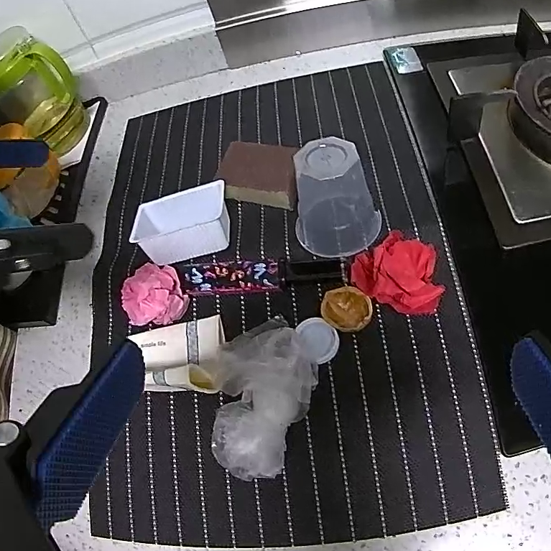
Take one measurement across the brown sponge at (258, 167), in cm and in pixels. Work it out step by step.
Physical span ~ 5.2 cm
Edge pixels: (253, 202), (263, 144)
Span in pixels = sqrt((263 - 253)**2 + (202 - 144)**2) = 59 px
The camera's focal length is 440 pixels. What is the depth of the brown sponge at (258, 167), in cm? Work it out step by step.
Depth = focal length * physical span / span in pixels = 440 * 5.2 / 59 = 38.8 cm
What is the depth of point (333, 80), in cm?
45.7
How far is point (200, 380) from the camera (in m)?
0.257
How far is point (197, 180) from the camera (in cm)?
40.7
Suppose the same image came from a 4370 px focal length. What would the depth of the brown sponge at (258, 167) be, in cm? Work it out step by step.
Depth = focal length * physical span / span in pixels = 4370 * 5.2 / 59 = 385.2 cm
